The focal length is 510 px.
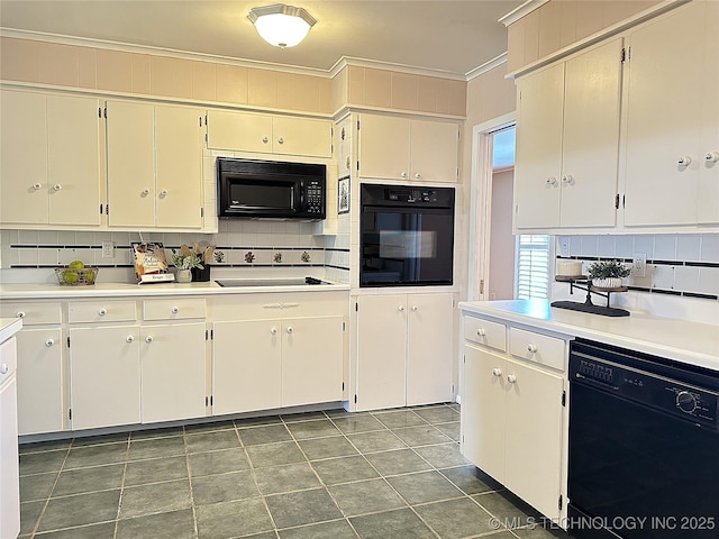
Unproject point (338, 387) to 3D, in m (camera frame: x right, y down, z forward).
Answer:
(-0.15, 0.85, 3.63)

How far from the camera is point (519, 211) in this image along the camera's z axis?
268 cm

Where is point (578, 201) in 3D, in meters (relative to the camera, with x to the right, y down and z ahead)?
(1.00, -0.31, 2.32)

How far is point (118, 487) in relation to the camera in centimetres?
250

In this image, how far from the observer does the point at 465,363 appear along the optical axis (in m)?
2.65

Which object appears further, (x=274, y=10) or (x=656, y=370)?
(x=274, y=10)

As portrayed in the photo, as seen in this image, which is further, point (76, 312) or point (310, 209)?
point (310, 209)

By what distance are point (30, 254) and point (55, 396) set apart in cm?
105

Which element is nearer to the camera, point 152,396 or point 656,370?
point 656,370

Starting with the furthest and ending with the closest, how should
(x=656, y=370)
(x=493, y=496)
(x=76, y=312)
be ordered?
(x=76, y=312) > (x=493, y=496) > (x=656, y=370)

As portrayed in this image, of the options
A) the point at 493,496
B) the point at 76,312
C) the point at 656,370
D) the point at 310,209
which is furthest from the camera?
the point at 310,209

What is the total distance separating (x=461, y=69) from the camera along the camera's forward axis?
3637 millimetres

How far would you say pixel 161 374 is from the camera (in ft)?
10.4

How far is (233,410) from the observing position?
336 cm

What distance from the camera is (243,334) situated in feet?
11.0

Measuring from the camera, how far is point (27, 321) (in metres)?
2.91

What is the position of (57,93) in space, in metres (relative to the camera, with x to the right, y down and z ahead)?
(-1.88, -1.10, 3.15)

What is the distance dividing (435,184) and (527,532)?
2.39m

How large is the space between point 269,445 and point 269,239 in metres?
1.60

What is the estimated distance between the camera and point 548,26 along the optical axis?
2451 mm

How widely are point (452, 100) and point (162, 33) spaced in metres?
2.02

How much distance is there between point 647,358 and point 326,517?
1.49 meters

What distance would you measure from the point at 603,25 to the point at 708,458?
172cm
